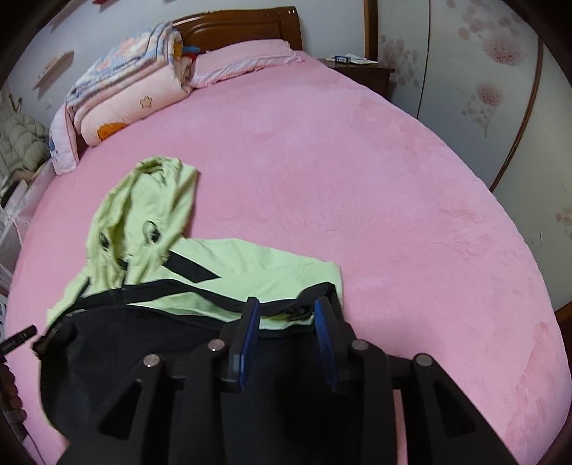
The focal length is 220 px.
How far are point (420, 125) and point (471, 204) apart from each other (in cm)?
28.2

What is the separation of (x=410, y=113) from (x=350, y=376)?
5.263 ft

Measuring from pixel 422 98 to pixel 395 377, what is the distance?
4.956 feet

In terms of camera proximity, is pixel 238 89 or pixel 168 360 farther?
pixel 238 89

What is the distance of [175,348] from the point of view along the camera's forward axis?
19.7 centimetres

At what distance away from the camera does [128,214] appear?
0.32m

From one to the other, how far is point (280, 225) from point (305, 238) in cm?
4.1

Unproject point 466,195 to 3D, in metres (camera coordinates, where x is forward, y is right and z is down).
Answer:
(0.281, 0.313, -0.090)

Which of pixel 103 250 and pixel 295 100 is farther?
pixel 295 100

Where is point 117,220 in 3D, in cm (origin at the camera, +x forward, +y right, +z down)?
(29.7, -30.0, -4.6)

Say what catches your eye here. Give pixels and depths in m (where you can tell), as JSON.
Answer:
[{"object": "jacket", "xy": [228, 264], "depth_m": 0.256}, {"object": "nightstand", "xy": [361, 68], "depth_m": 0.943}, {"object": "wooden headboard", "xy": [235, 28]}]

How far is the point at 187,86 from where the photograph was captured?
2.582 feet

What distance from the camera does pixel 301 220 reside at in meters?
0.29

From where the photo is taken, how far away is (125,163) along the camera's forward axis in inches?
19.47

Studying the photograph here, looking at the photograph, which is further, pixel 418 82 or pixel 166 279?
pixel 418 82

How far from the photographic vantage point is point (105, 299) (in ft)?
0.74

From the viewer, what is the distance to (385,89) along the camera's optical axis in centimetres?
109.8

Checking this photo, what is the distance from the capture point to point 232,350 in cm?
7.3
